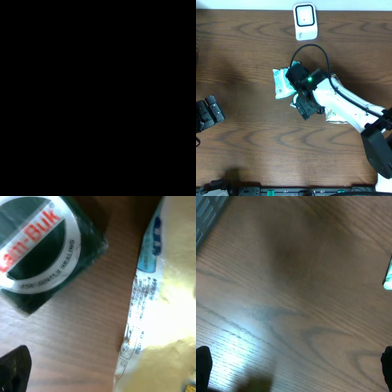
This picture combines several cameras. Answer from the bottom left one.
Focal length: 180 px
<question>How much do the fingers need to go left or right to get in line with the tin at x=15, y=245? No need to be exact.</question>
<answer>Left by 2 inches</answer>
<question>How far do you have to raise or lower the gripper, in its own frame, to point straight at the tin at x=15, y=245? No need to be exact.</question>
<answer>Up by 2 inches</answer>
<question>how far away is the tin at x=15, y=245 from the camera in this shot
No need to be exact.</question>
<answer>Around 4 inches</answer>
